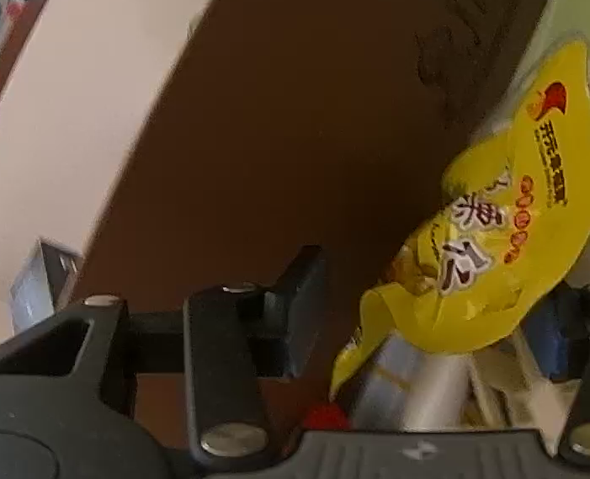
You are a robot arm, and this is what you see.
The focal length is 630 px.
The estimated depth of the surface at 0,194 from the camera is 36 cm.
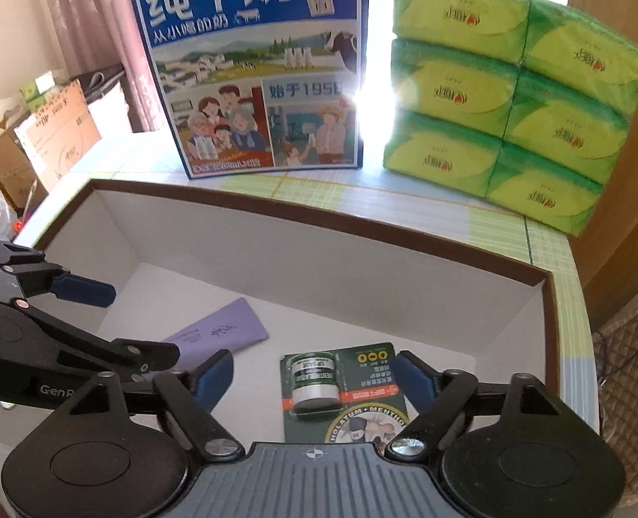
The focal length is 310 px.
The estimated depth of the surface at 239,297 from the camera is 27 cm.
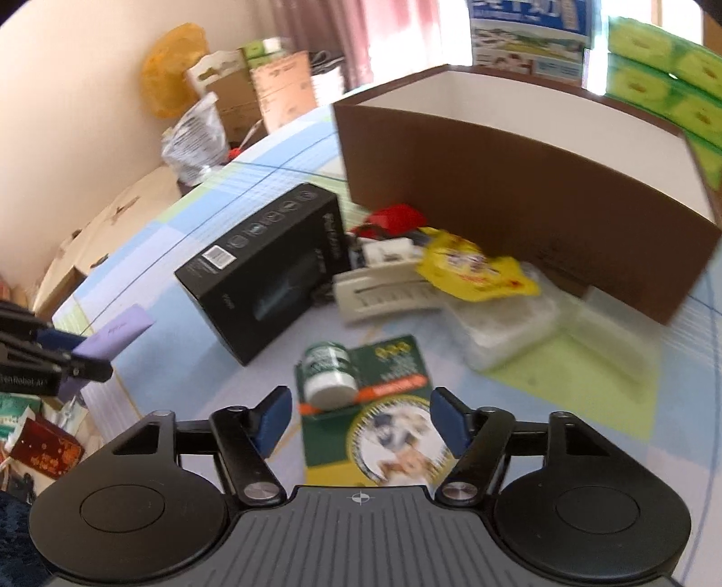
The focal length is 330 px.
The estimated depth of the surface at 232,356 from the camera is 25 cm.
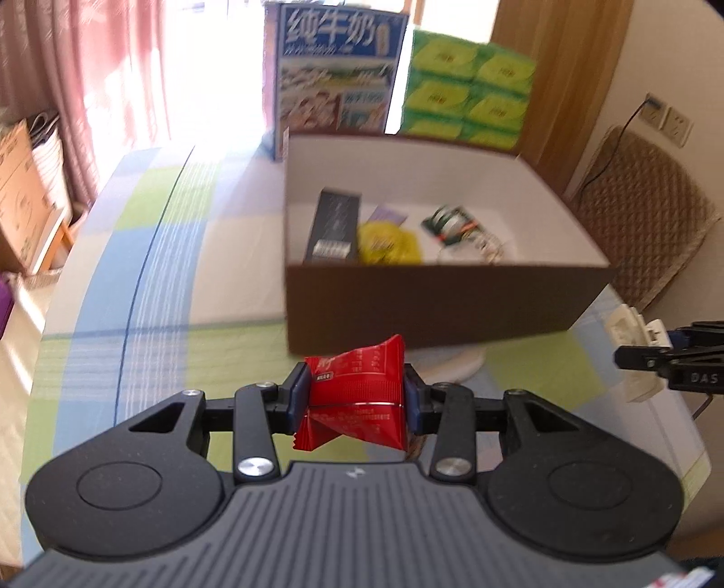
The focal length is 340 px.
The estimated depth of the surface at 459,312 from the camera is 29 cm.
